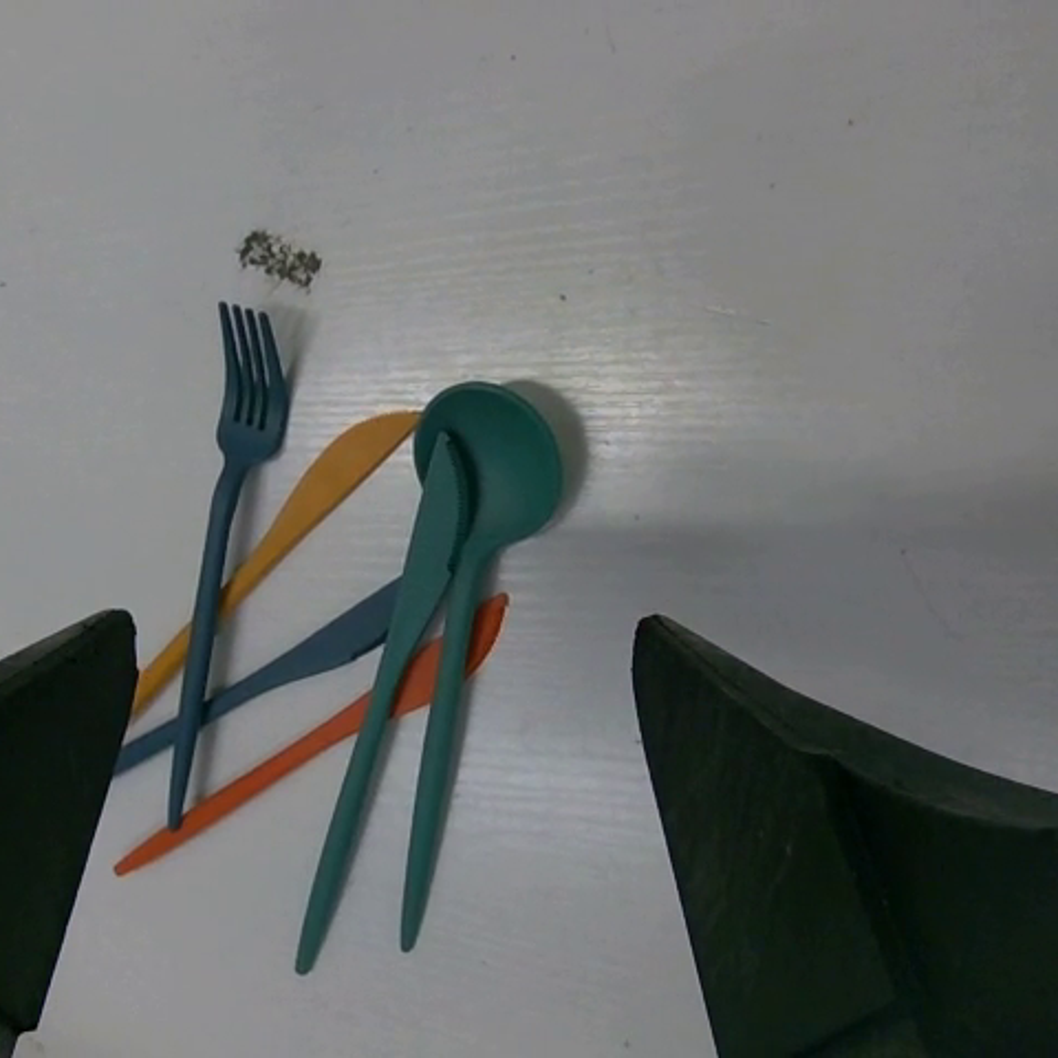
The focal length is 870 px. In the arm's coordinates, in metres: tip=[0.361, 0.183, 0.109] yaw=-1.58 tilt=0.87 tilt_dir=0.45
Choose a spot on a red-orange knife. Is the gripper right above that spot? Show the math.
Red-orange knife: pixel (300, 752)
Spot straight below the gripper: (556, 559)
Error right in the image ≈ -0.082 m
Error up in the image ≈ -0.067 m
Image right, in the arm's axes = (cos(yaw), sin(yaw)) = (cos(-1.58), sin(-1.58)) = (-0.009, -1.000)
Image up, in the arm's axes = (-sin(yaw), cos(yaw)) = (1.000, -0.009)
Move = error right * image right + error up * image up = -0.082 * (-0.009, -1.000) + (-0.067) * (1.000, -0.009) = (-0.066, 0.083) m
Target = tip + move = (0.361, 0.183) + (-0.066, 0.083) = (0.295, 0.266) m
Distance to move = sqrt((-0.066)^2 + 0.083^2) = 0.106 m
Lined up (within 0.02 m)? 0.106 >= 0.02, so no
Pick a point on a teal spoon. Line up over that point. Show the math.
Teal spoon: pixel (494, 452)
Spot straight below the gripper: (556, 559)
Error right in the image ≈ -0.013 m
Error up in the image ≈ 0.028 m
Image right, in the arm's axes = (cos(yaw), sin(yaw)) = (cos(-1.58), sin(-1.58)) = (-0.009, -1.000)
Image up, in the arm's axes = (-sin(yaw), cos(yaw)) = (1.000, -0.009)
Move = error right * image right + error up * image up = -0.013 * (-0.009, -1.000) + 0.028 * (1.000, -0.009) = (0.028, 0.013) m
Target = tip + move = (0.361, 0.183) + (0.028, 0.013) = (0.389, 0.196) m
Distance to move = sqrt(0.028^2 + 0.013^2) = 0.031 m
Lined up already (within 0.02 m)? 0.031 >= 0.02, so no
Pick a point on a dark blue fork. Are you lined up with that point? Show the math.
Dark blue fork: pixel (214, 547)
Spot straight below the gripper: (556, 559)
Error right in the image ≈ -0.107 m
Error up in the image ≈ -0.002 m
Image right, in the arm's axes = (cos(yaw), sin(yaw)) = (cos(-1.58), sin(-1.58)) = (-0.009, -1.000)
Image up, in the arm's axes = (-sin(yaw), cos(yaw)) = (1.000, -0.009)
Move = error right * image right + error up * image up = -0.107 * (-0.009, -1.000) + (-0.002) * (1.000, -0.009) = (-0.001, 0.107) m
Target = tip + move = (0.361, 0.183) + (-0.001, 0.107) = (0.360, 0.290) m
Distance to move = sqrt((-0.001)^2 + 0.107^2) = 0.107 m
Lined up (within 0.02 m)? 0.107 >= 0.02, so no
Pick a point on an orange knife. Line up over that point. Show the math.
Orange knife: pixel (318, 497)
Spot straight below the gripper: (556, 559)
Error right in the image ≈ -0.073 m
Error up in the image ≈ 0.014 m
Image right, in the arm's axes = (cos(yaw), sin(yaw)) = (cos(-1.58), sin(-1.58)) = (-0.009, -1.000)
Image up, in the arm's axes = (-sin(yaw), cos(yaw)) = (1.000, -0.009)
Move = error right * image right + error up * image up = -0.073 * (-0.009, -1.000) + 0.014 * (1.000, -0.009) = (0.015, 0.073) m
Target = tip + move = (0.361, 0.183) + (0.015, 0.073) = (0.376, 0.256) m
Distance to move = sqrt(0.015^2 + 0.073^2) = 0.075 m
Lined up already (within 0.02 m)? 0.075 >= 0.02, so no
